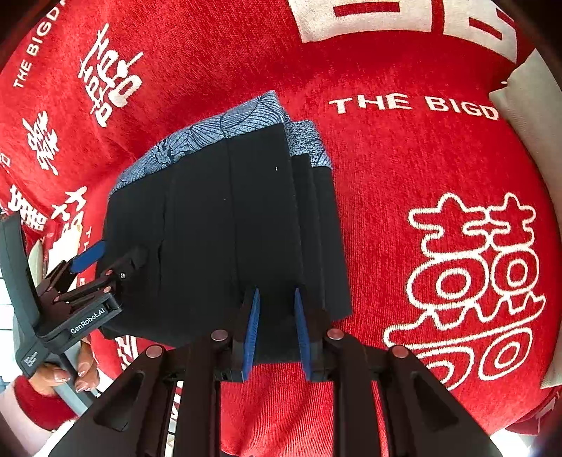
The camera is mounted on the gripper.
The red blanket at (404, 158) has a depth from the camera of 6.4 in.
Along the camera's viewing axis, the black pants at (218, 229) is 5.7 in out.
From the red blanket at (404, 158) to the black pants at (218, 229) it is 6.8 in.
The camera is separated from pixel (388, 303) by 5.7 in.
